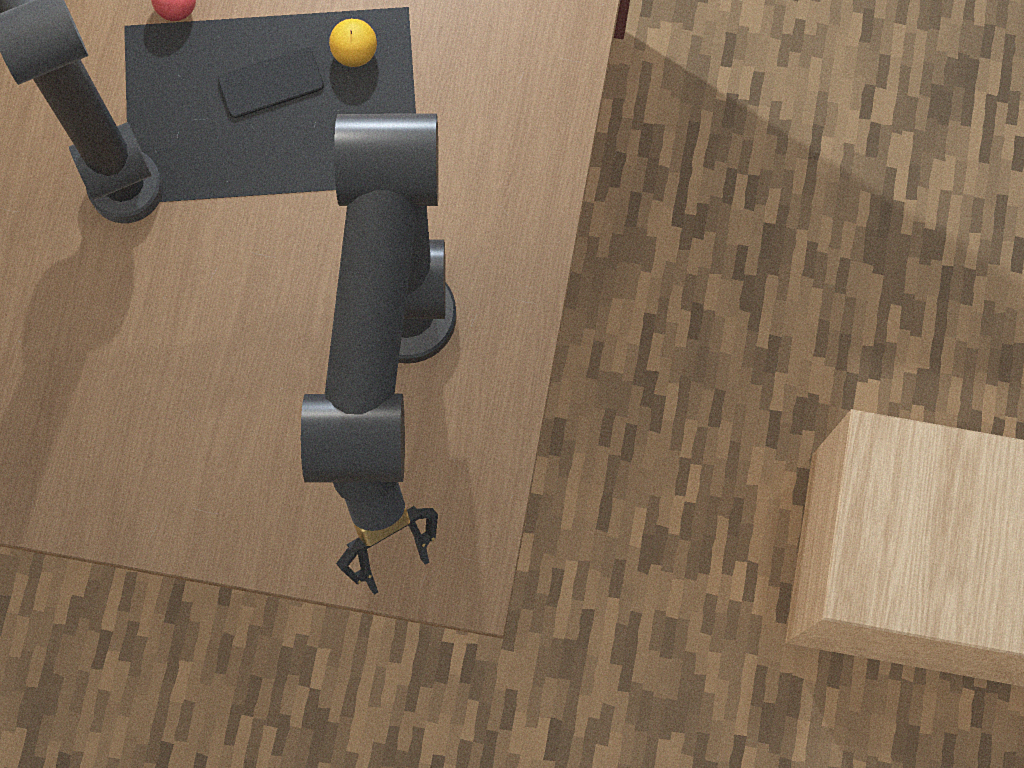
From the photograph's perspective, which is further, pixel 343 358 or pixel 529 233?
pixel 529 233

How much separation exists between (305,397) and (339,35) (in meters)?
0.729

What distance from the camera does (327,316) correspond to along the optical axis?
8.431ft

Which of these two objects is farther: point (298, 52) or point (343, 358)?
point (298, 52)

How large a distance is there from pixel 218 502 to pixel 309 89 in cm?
63.6

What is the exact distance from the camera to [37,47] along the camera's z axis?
204.7 cm

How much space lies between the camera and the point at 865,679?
10.865 feet

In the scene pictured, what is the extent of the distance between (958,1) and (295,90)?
5.387 feet

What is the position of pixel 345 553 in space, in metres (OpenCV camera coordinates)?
(-0.211, 0.215, 2.235)

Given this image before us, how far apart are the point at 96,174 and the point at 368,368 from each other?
2.046 feet

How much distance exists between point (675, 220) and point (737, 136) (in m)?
0.222

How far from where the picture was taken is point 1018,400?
11.307 ft

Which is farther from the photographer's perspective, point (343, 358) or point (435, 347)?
point (435, 347)

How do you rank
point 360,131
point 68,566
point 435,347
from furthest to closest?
point 68,566 → point 435,347 → point 360,131

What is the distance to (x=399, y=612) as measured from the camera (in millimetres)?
2466

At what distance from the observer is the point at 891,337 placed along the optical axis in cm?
347.5

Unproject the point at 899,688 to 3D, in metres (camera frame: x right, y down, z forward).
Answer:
(0.726, 0.570, 3.308)

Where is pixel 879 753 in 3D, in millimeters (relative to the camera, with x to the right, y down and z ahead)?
(682, 686, 3279)

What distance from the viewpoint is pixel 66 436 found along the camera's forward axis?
2522 mm

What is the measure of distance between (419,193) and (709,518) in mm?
1489

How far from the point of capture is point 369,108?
264.8cm

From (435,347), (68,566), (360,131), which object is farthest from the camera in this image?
(68,566)

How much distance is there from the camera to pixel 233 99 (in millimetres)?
2641
